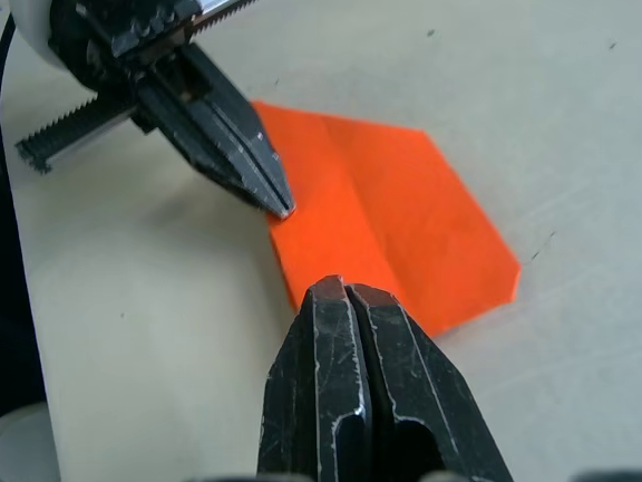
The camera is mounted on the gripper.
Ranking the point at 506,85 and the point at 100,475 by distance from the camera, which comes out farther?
the point at 506,85
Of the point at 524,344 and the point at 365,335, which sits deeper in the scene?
the point at 524,344
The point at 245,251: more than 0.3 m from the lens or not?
no
